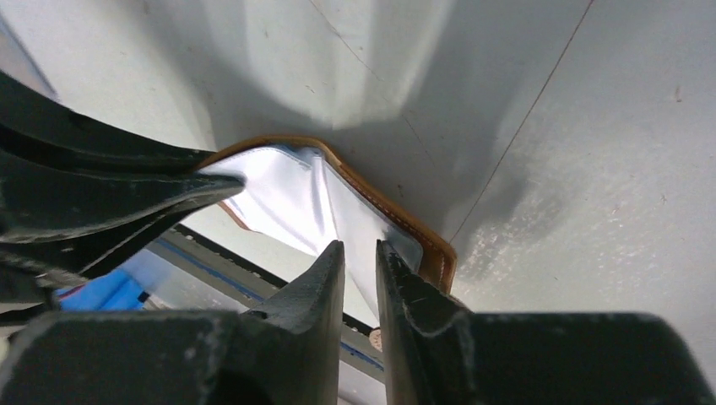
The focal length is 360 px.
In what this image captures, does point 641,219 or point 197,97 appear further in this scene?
point 197,97

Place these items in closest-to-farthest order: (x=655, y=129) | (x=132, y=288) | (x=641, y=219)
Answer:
(x=655, y=129) < (x=641, y=219) < (x=132, y=288)

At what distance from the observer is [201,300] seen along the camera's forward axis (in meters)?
0.55

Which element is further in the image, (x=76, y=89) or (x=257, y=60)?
(x=76, y=89)

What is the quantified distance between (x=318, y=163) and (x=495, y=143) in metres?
0.07

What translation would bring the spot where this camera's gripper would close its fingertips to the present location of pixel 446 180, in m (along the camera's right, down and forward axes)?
(0.034, -0.026, -0.008)

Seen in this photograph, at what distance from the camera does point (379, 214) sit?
0.15 m

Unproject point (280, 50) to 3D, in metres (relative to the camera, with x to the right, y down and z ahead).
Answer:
(-0.029, -0.055, 0.130)

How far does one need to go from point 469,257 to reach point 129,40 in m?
0.19

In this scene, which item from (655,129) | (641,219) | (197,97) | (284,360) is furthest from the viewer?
(197,97)

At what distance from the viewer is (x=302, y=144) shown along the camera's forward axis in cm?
15.4

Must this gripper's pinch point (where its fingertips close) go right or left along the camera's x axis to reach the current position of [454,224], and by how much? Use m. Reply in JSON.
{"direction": "right", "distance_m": 0.041}

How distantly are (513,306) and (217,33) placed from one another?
18.4 centimetres

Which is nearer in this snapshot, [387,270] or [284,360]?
[284,360]

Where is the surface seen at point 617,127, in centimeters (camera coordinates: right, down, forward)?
(6.9, -2.1, 9.7)

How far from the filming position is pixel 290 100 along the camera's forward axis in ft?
0.48

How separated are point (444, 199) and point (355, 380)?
15.21 inches

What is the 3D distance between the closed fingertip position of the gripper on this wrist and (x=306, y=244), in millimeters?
63

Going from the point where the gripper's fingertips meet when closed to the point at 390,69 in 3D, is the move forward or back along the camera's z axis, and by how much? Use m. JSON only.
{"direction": "back", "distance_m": 0.033}

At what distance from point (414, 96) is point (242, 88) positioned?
78 millimetres

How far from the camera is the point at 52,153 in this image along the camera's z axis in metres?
0.10

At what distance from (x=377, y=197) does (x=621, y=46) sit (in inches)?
3.59

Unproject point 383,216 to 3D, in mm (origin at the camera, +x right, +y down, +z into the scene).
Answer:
(9, 5, 146)

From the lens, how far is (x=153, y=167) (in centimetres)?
14.0

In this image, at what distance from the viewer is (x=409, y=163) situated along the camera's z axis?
143mm

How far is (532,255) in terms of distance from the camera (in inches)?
5.90

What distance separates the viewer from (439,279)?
0.466 feet
